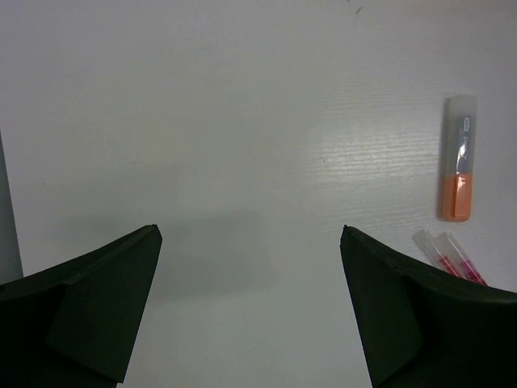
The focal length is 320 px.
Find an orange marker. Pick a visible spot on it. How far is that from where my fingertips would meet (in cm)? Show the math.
Where the fingertips would meet: pixel (247, 233), depth: about 14.9 cm
Orange marker: pixel (456, 209), depth: about 29.1 cm
Forward = object depth - fingertip depth = 29.1 - 14.9 = 14.2 cm
Right of the fingertips: about 18.8 cm
Down from the fingertips: about -0.4 cm
Total distance = sqrt(forward^2 + right^2 + down^2) = sqrt(14.2^2 + 18.8^2 + (-0.4)^2) = 23.6 cm
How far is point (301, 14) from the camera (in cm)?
29.5
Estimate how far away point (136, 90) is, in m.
0.301
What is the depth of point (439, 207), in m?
0.303
